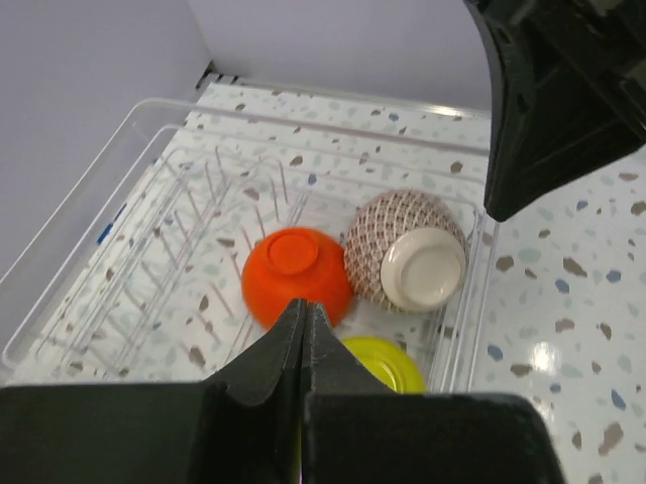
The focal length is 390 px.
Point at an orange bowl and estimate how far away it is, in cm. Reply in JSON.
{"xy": [297, 261], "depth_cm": 34.8}
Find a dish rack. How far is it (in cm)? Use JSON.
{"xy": [142, 303], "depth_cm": 45.1}
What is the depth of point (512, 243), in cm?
42.3
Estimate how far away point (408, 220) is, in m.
0.335
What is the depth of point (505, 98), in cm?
18.9
